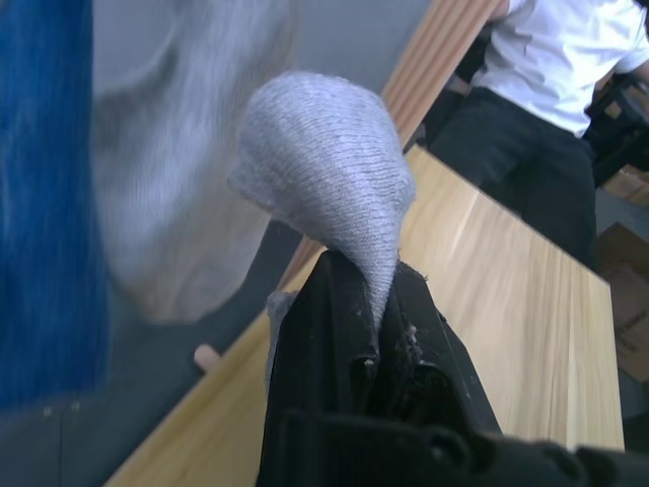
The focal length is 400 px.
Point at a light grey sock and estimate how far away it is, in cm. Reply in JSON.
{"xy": [326, 174], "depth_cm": 7.2}
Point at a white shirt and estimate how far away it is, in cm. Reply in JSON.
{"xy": [548, 61], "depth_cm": 95.7}
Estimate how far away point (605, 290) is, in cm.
35.6
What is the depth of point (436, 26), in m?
0.36
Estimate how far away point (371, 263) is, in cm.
7.2
